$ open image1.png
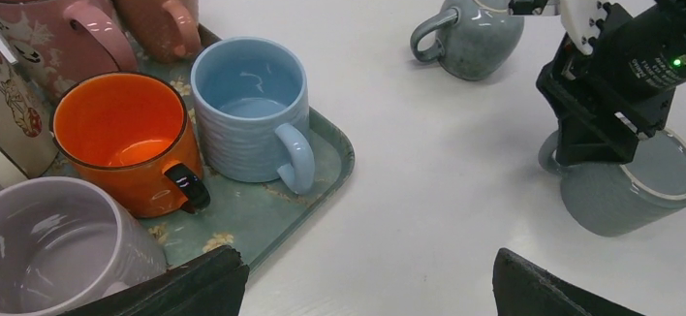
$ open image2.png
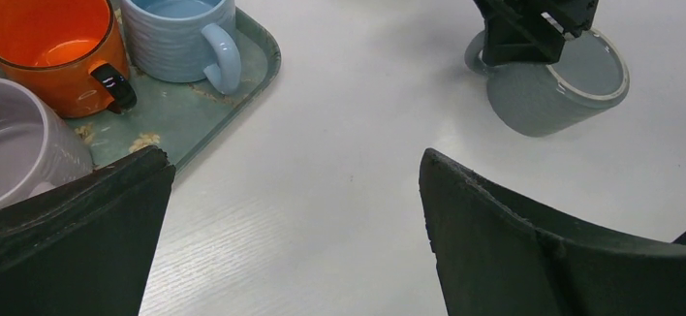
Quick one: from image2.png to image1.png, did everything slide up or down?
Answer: down
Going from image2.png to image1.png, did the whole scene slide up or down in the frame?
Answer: down
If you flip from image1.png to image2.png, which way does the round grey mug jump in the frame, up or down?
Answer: up
